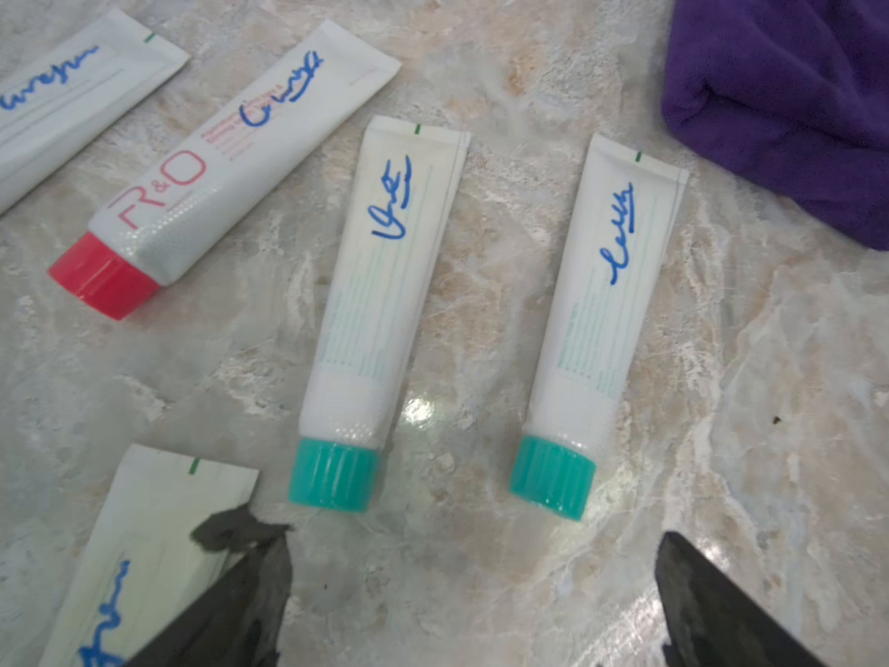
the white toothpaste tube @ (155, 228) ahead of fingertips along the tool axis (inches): 4
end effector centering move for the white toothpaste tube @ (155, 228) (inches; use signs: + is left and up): (+5, +2)
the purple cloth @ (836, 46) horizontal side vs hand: right
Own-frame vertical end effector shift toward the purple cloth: up
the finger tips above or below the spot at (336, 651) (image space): above
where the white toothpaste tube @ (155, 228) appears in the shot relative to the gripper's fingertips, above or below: above
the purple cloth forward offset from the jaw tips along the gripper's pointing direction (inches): 7
